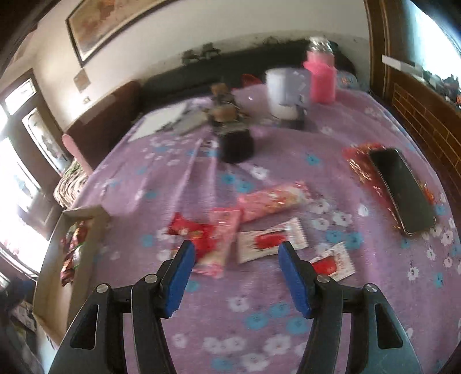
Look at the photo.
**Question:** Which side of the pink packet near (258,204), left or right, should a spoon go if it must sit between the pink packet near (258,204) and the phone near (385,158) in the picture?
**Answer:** Right.

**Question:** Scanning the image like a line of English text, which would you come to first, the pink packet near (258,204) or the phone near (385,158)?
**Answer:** The pink packet.

